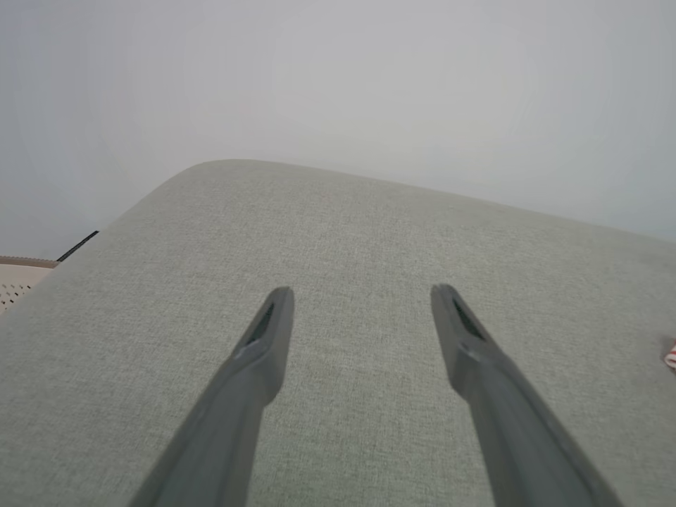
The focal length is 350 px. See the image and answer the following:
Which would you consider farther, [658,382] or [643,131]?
[643,131]

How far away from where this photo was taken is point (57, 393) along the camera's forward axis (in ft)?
0.65

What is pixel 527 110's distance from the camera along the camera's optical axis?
1.544 feet

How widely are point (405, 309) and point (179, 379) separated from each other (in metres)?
0.15

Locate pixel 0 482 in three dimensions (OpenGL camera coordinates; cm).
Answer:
(-15.6, -10.6, -16.0)

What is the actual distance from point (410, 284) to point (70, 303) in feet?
0.80

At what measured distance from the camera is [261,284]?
26.6 cm

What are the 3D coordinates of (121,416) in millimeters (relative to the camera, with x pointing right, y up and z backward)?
(-114, -86, -188)

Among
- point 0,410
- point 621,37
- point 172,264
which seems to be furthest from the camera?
point 621,37

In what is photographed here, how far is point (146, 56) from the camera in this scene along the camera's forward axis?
49.6 cm

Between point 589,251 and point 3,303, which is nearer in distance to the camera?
point 589,251

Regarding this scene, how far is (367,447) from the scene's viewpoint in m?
0.18

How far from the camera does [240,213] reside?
34.1 cm

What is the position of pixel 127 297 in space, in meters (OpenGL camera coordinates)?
(-0.148, -0.031, -0.253)

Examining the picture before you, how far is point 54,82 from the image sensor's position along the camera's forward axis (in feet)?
1.74

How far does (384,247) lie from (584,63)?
0.41m

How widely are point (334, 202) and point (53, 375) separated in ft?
0.86

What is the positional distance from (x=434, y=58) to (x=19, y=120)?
2.174 feet

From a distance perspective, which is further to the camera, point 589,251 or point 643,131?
point 643,131

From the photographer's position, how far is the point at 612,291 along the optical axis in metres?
0.28

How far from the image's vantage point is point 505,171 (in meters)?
0.53

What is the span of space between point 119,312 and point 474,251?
0.935 feet

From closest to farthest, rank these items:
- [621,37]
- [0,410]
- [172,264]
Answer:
[0,410], [172,264], [621,37]
